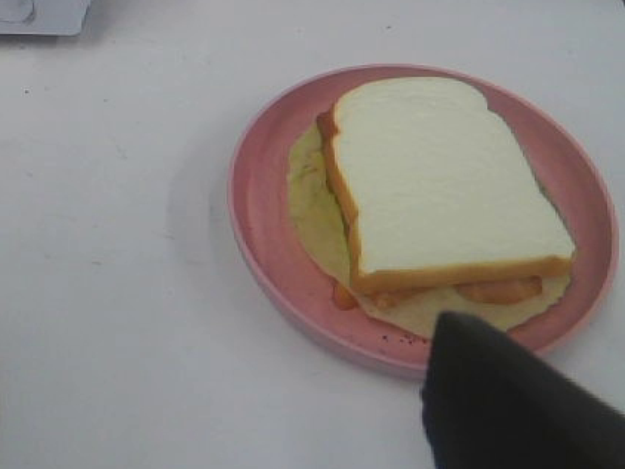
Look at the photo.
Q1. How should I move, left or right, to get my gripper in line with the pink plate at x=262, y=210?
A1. right

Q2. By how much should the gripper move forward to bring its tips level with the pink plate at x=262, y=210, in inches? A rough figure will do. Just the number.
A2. 11

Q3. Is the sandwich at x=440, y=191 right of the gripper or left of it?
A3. right

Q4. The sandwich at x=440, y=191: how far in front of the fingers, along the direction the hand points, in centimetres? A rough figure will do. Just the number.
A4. 25

